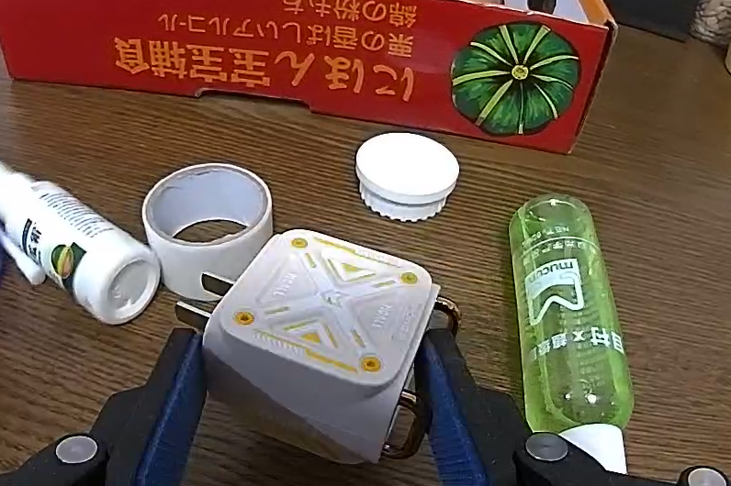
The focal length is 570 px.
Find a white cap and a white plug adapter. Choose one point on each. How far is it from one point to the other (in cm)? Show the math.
White cap: at (409, 172), depth: about 21.6 cm
White plug adapter: at (311, 342), depth: about 10.8 cm
Offset across the image: about 5.3 cm
Depth offset = 21.6 - 10.8 = 10.8 cm
Straight-line distance = sqrt(offset across the image^2 + depth offset^2) = sqrt(5.3^2 + 10.8^2) = 12.0 cm
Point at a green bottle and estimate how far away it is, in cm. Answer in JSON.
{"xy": [577, 380], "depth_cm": 13.0}
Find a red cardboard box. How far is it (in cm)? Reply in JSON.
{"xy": [353, 7], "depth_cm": 23.0}
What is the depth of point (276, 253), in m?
0.128
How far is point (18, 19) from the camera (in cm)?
27.3
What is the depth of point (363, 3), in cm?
22.8
